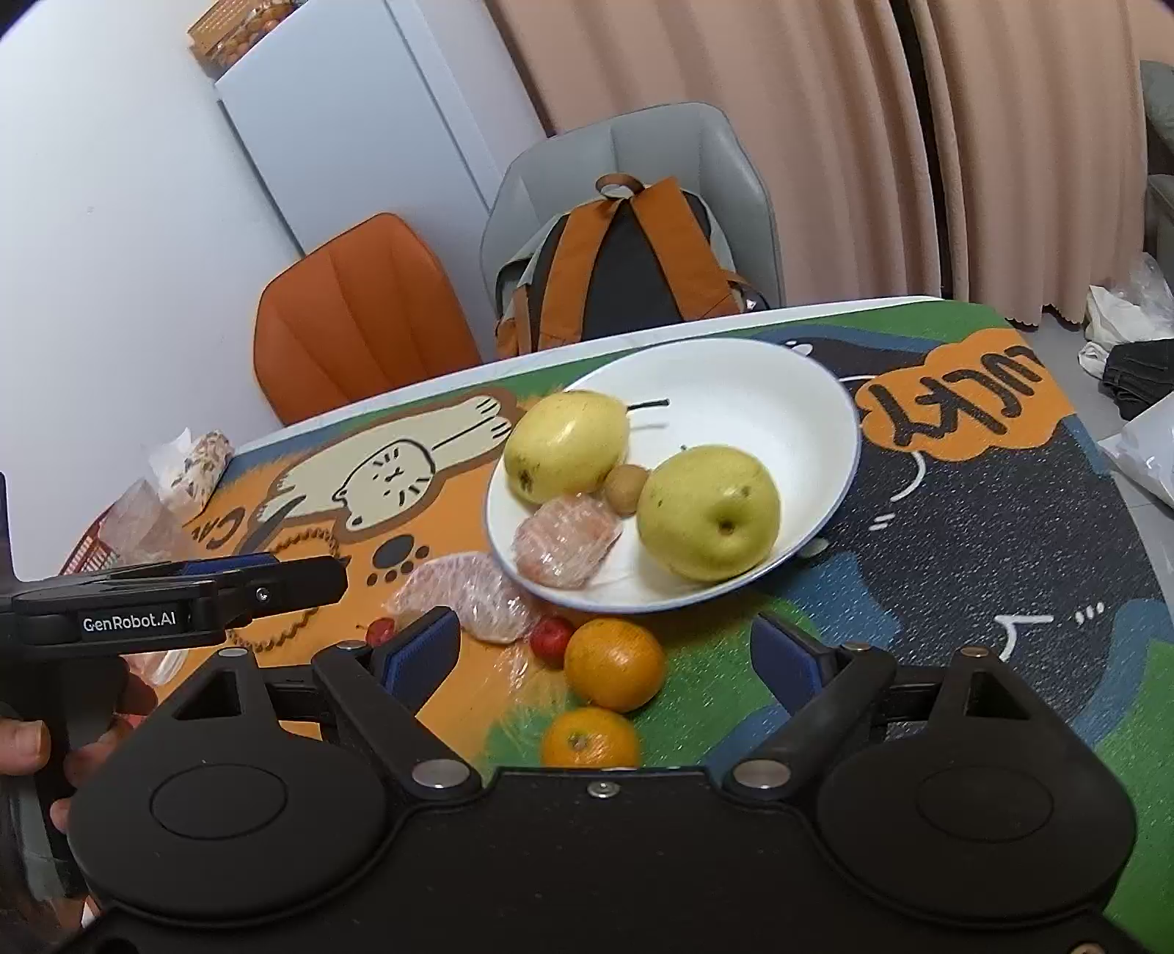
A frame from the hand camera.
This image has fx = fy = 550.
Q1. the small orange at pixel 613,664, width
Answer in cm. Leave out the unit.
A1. 4.2

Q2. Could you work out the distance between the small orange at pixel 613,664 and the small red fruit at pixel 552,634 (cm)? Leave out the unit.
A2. 5.0

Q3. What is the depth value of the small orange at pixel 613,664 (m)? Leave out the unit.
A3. 0.210

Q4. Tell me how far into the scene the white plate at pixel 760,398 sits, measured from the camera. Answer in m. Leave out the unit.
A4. 0.321

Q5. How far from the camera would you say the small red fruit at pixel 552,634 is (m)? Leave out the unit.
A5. 0.251

